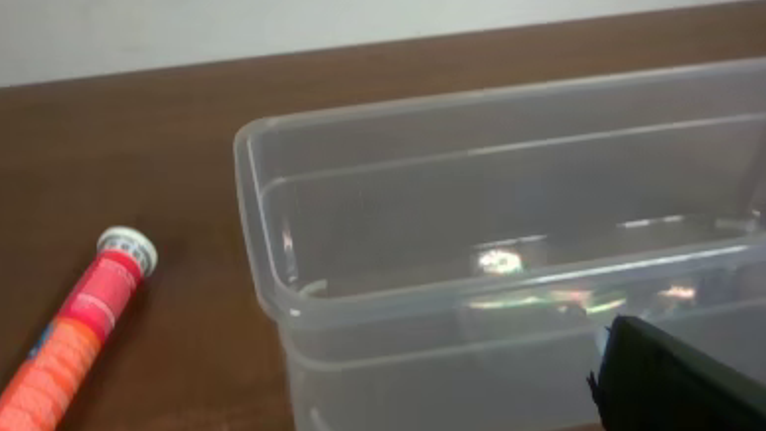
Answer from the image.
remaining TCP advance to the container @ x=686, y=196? approx. 9.8 in
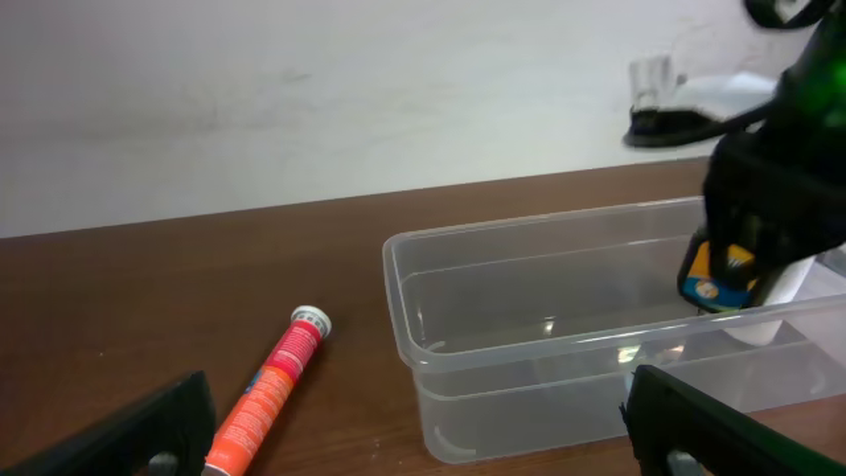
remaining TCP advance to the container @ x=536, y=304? approx. 9.0 in
